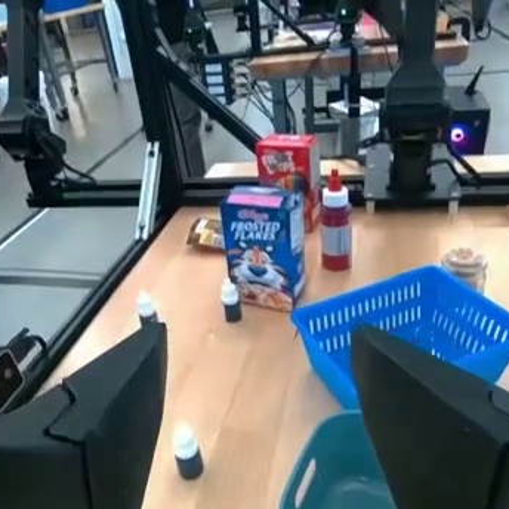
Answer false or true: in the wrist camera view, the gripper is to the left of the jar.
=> true
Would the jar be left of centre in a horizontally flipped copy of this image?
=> yes
